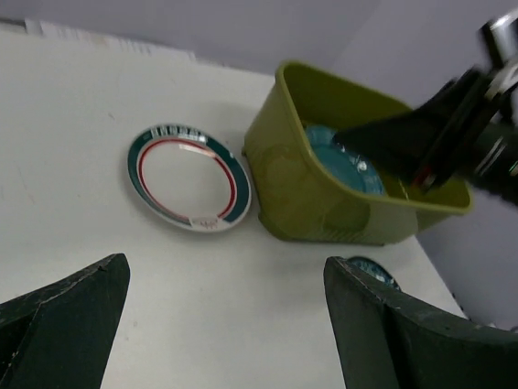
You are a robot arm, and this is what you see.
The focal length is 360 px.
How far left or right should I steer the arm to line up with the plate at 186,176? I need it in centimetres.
left: 7.7
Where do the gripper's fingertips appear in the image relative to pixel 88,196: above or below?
below
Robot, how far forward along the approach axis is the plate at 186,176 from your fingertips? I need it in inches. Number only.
13.0
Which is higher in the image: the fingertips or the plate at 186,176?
the plate at 186,176
